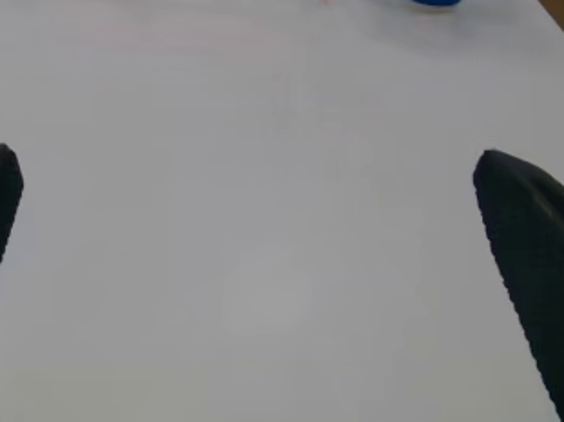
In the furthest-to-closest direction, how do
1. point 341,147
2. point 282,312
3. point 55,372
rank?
point 341,147 > point 282,312 > point 55,372

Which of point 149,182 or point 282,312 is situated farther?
point 149,182

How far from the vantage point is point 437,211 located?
338 millimetres

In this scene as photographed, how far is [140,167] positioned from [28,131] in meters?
0.07

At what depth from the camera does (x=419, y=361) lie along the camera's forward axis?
0.880ft

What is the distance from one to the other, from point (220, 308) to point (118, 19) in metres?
0.26

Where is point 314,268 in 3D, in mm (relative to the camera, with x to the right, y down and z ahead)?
(15, 28, 293)

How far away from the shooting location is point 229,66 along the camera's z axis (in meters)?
0.40

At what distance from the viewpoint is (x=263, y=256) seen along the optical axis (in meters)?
0.29

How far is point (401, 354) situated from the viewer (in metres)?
0.27

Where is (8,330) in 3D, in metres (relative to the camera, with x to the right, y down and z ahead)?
(-0.116, 0.051, 0.238)

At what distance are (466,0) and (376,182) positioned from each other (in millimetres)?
269

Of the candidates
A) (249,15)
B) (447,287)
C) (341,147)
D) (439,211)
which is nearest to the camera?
(447,287)

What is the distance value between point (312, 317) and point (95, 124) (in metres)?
0.17

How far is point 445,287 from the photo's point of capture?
0.987 feet

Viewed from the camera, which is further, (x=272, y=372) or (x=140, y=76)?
(x=140, y=76)

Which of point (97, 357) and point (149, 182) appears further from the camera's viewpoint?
point (149, 182)

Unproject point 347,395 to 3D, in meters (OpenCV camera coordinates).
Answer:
(0.026, 0.076, 0.250)

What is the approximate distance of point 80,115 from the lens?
1.119ft

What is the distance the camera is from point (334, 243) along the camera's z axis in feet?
1.00

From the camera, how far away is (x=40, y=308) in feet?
0.81

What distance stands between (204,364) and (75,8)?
1.010ft

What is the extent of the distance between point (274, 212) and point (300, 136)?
0.07 metres
